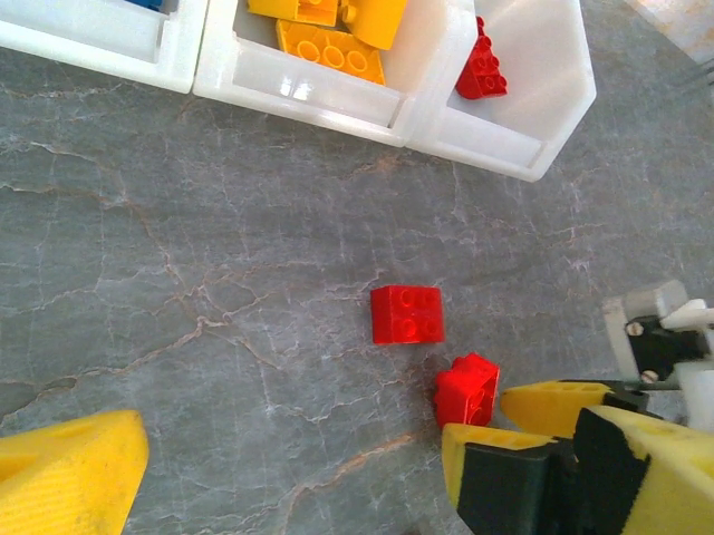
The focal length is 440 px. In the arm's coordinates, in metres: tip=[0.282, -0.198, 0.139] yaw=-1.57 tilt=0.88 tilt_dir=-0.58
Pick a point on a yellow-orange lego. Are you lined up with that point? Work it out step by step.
Yellow-orange lego: pixel (333, 49)
Going straight down, the gripper lands at: (203, 405)
Offset right in the image: about 0.049 m
Offset up in the image: about 0.191 m
Image right, in the arm's axes = (cos(yaw), sin(yaw)) = (cos(-1.57), sin(-1.57)) = (0.001, -1.000)
Image up, in the arm's axes = (-sin(yaw), cos(yaw)) = (1.000, 0.001)
Move = offset right * image right + offset up * image up = 0.049 * (0.001, -1.000) + 0.191 * (1.000, 0.001) = (0.191, -0.049) m
New position = tip + move = (0.282, -0.198) + (0.191, -0.049) = (0.473, -0.247) m
Distance to move = sqrt(0.191^2 + (-0.049)^2) = 0.197 m
Lined up (within 0.02 m)? 0.197 >= 0.02, so no
